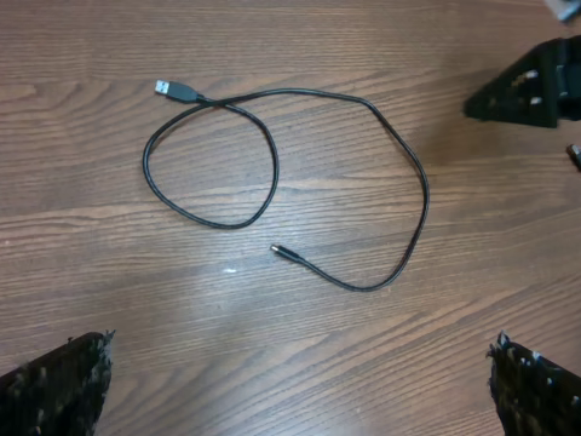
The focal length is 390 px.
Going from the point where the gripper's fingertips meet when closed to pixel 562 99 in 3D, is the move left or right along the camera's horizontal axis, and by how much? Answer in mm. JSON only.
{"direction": "right", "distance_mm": 214}

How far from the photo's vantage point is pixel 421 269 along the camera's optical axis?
0.438m

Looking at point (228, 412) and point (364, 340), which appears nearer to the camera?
point (228, 412)

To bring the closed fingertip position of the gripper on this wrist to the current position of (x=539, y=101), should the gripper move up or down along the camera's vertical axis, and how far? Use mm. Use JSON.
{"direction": "up", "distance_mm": 129}

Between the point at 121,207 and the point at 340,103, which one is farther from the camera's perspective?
the point at 340,103

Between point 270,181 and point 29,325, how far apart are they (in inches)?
9.99

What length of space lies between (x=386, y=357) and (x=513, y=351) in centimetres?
35.3

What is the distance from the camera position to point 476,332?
0.441m

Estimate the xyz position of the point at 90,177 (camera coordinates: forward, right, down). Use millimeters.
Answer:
(378, -189, -38)

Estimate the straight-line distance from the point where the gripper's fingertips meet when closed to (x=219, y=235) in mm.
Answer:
310

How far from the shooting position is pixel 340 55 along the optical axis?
457 millimetres

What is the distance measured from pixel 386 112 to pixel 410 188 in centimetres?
9.4

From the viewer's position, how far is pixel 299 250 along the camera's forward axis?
0.411 meters

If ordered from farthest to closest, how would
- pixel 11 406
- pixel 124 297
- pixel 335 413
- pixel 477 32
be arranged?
pixel 477 32 > pixel 335 413 > pixel 124 297 > pixel 11 406

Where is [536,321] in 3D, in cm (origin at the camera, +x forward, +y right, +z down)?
(46.1, 29.8, 12.5)

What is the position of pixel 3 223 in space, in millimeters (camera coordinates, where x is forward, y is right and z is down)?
(357, -255, 5)

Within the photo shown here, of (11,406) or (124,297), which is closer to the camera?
(11,406)

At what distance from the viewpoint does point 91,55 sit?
0.396 m

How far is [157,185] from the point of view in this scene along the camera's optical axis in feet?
1.280

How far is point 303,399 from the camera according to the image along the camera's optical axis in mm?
389

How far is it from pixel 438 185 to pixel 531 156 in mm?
149

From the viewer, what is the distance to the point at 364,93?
1.496ft

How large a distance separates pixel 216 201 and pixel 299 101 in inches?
5.76

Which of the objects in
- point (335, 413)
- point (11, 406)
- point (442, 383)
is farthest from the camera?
point (442, 383)

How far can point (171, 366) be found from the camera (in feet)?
1.209

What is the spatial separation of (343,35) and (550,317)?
424mm

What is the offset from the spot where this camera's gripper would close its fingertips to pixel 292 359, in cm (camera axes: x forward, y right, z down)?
(29.7, -0.1, 10.7)
